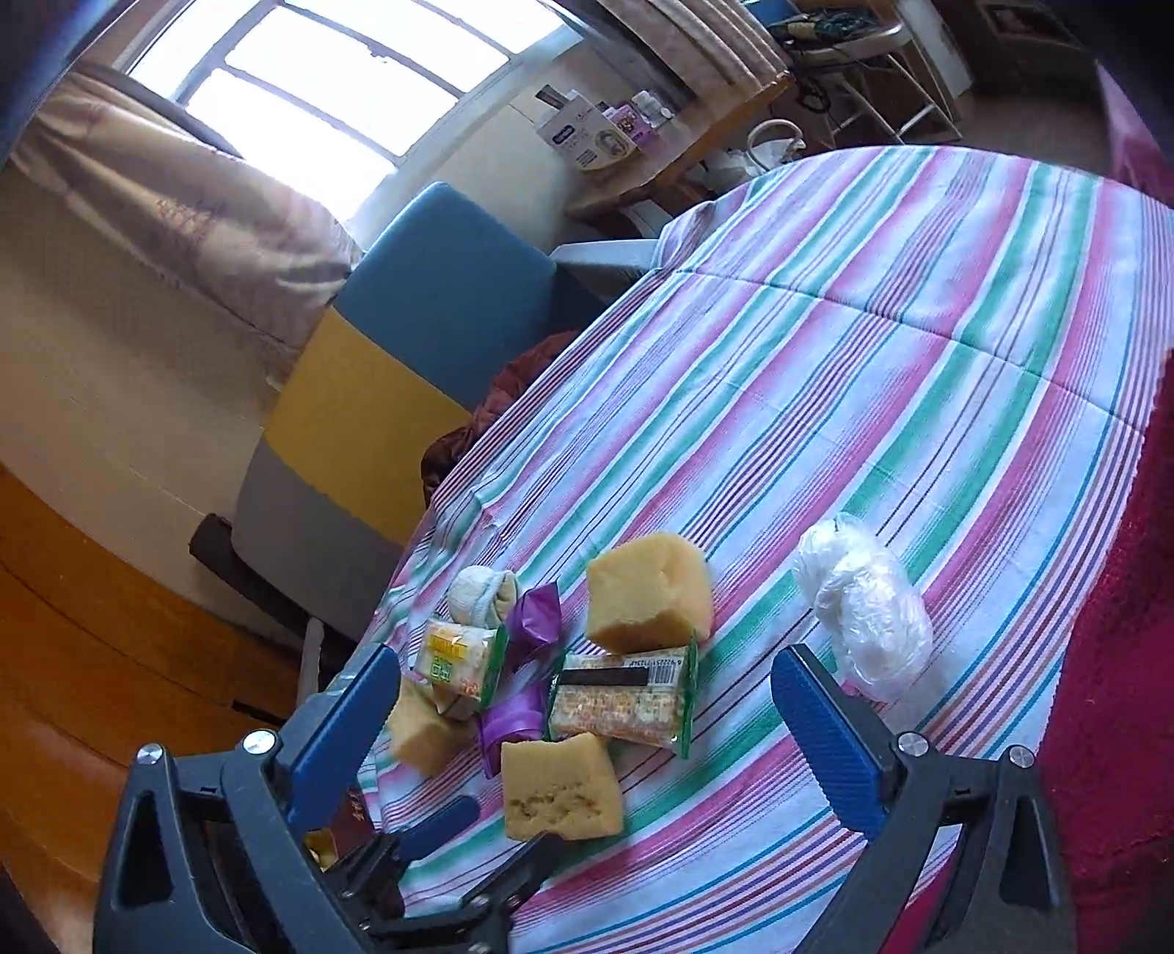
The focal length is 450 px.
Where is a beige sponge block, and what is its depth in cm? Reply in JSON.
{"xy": [650, 594], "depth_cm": 22.1}
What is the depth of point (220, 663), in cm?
114.8
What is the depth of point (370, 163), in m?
0.91
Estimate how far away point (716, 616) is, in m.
0.23
